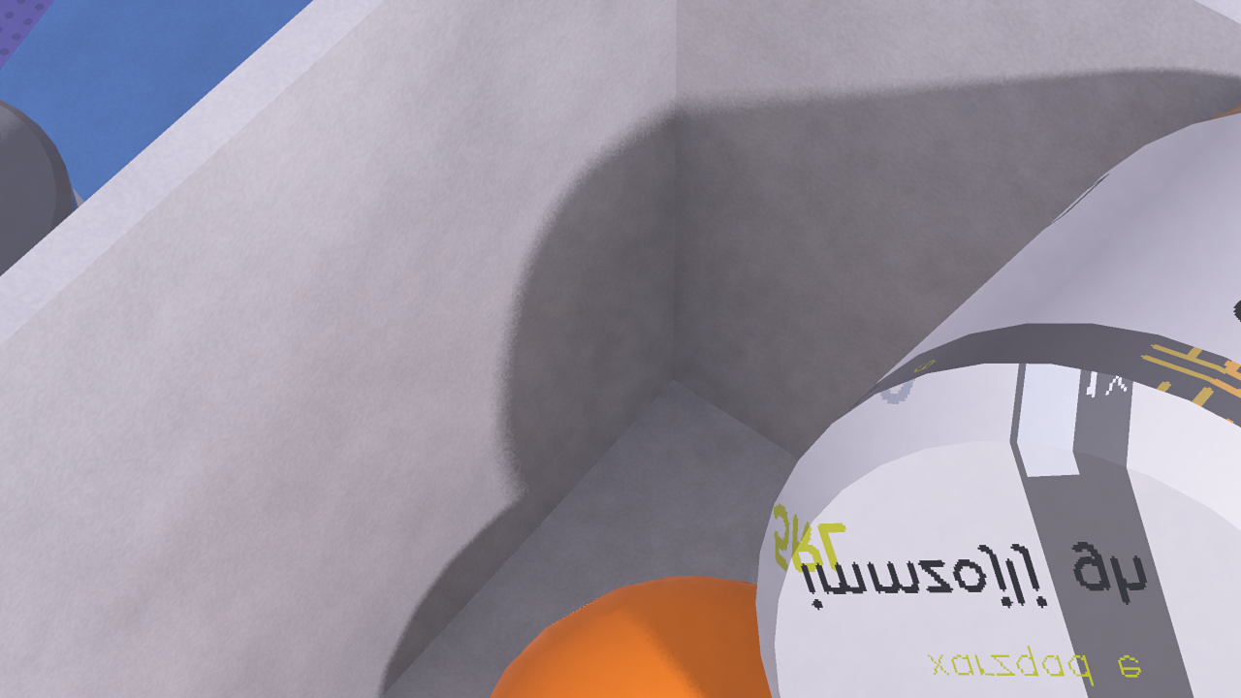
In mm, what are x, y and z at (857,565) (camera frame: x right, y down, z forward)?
(26, 24, 275)

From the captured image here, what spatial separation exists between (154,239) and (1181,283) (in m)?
0.13

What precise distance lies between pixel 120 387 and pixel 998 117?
5.42 inches

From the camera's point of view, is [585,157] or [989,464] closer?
[989,464]

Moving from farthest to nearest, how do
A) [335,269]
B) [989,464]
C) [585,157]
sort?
[585,157] → [335,269] → [989,464]

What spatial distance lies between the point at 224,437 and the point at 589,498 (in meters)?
0.14

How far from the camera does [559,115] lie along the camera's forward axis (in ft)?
1.31

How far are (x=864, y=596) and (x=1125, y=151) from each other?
0.378 ft

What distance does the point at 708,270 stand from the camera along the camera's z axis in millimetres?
466

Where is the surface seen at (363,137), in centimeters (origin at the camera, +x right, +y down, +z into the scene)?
(-3.6, -3.0, 35.2)

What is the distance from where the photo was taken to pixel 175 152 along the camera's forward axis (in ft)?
1.06

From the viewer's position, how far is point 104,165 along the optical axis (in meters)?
0.54

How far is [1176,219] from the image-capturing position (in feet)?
0.94

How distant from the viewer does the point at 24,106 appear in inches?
21.75

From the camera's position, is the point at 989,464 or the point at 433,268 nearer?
the point at 989,464

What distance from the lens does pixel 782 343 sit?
1.530 feet

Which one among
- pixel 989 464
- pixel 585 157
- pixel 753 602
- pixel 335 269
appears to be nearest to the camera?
pixel 989 464

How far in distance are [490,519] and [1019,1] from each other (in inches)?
6.09

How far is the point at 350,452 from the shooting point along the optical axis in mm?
400

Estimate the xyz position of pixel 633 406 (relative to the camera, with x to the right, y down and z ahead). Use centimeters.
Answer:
(0.3, 1.1, 49.3)

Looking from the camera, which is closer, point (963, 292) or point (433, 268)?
point (433, 268)

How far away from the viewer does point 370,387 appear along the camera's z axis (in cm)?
39.4

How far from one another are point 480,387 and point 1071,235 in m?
0.16
